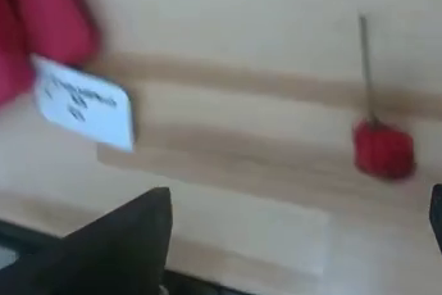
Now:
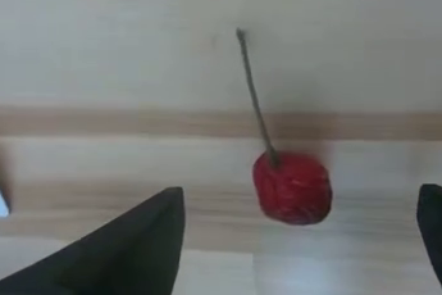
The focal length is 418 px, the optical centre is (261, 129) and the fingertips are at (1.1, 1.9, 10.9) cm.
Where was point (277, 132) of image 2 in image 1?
[378, 105]
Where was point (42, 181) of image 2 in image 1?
[170, 123]
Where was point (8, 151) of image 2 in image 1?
[149, 93]
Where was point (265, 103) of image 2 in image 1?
[377, 77]
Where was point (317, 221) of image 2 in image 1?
[401, 178]
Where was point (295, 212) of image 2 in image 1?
[384, 168]
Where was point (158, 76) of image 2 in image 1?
[287, 46]
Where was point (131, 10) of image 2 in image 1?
out of view
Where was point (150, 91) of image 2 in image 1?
[278, 58]
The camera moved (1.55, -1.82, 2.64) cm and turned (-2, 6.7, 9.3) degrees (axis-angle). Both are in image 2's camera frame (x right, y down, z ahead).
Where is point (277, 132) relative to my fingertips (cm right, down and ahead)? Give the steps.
Same point in image 1: (378, 105)
Lens distortion: small
Without the rotation = (378, 105) rotated by (2, -6.7, -9.3) degrees = (321, 77)
Disparity in y = 77 - 132 = -55 px
Pixels from centre = 77 - 129 = -52 px
Depth = (focal length · move down - pixels from centre · move ahead) / disparity = (418 · (-1.82) - (-52) · 2.64) / (-55) = (-760.76 - (-137.28)) / (-55) = -623.48 / (-55) = 11.3 cm
Right of the camera = (x - centre x) · depth / focal length = (277 - 261) · 11.3 / 418 = 0.4 cm
Down from the camera = (y - centre y) · depth / focal length = (132 - 129) · 11.3 / 418 = 0.1 cm
From the fingertips = (right, down, depth) - fingertips = (0.4, 0.1, 11.3) - (1.1, 1.9, 10.9) = (-0.7, -1.8, 0.4) cm
Is that point where the fingertips would close? maybe
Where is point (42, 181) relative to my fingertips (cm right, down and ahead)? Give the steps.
Same point in image 1: (170, 123)
Lens distortion: small
Without the rotation = (170, 123) rotated by (2, -6.7, -9.3) degrees = (116, 127)
Disparity in x = 116 - 42 = 74 px
Pixels from centre = 116 - 261 = -145 px
Depth = (focal length · move right - pixels from centre · move ahead) / disparity = (418 · 1.55 - (-145) · 2.64) / 74 = (647.9 - (-382.8)) / 74 = 1030.7 / 74 = 13.9 cm
Right of the camera = (x - centre x) · depth / focal length = (42 - 261) · 13.9 / 418 = -7.3 cm
Down from the camera = (y - centre y) · depth / focal length = (181 - 129) · 13.9 / 418 = 1.7 cm
From the fingertips = (right, down, depth) - fingertips = (-7.3, 1.7, 13.9) - (1.1, 1.9, 10.9) = (-8.4, -0.2, 3.0) cm
Is that point where the fingertips would close? no
